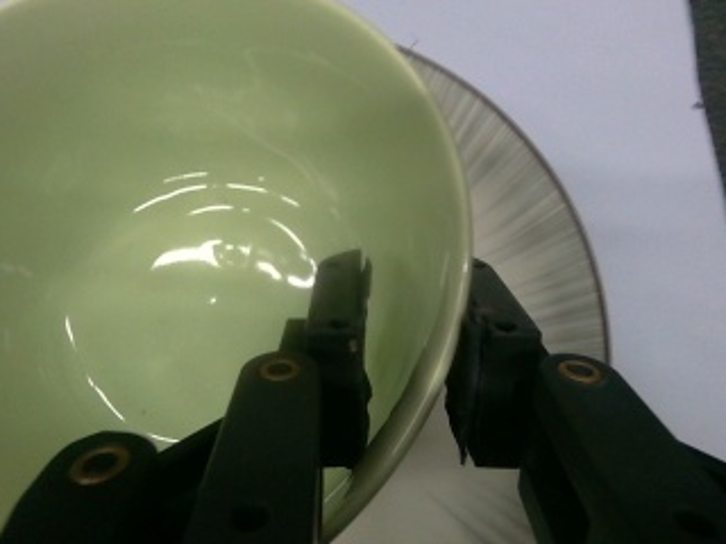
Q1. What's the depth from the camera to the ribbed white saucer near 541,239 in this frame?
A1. 13.7 cm

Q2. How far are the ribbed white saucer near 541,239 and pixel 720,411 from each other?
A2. 7.5 cm

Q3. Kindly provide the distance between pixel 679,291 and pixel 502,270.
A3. 6.2 cm

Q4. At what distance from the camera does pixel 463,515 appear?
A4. 12.2 cm

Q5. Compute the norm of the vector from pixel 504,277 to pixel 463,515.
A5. 6.4 cm

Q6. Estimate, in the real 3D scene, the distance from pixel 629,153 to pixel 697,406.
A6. 8.7 cm

